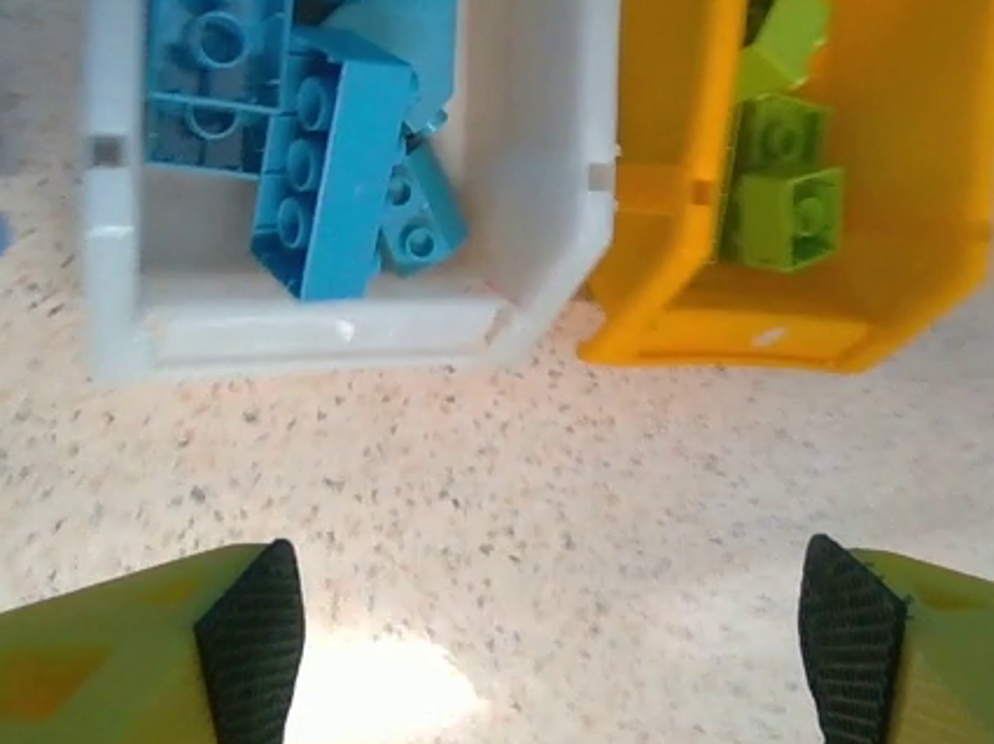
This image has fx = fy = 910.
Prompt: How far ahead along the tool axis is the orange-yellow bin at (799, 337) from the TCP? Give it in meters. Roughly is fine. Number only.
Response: 0.20

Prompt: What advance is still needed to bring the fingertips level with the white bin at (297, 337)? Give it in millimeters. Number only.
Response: 131

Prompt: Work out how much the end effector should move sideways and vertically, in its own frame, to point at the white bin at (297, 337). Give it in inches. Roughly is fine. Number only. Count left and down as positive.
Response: 3, 2

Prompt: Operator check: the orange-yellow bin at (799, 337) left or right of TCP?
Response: right

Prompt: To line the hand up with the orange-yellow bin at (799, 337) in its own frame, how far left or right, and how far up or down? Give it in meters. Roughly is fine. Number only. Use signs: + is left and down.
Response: -0.08, 0.09

